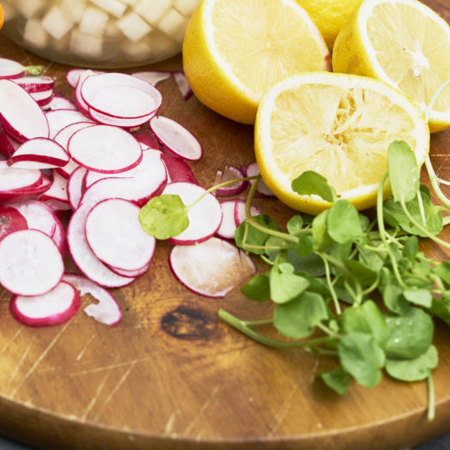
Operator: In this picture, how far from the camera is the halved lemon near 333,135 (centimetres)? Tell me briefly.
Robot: Estimated at 48.8 cm.
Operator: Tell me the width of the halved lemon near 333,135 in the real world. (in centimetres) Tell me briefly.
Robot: Probably around 6.3 cm.
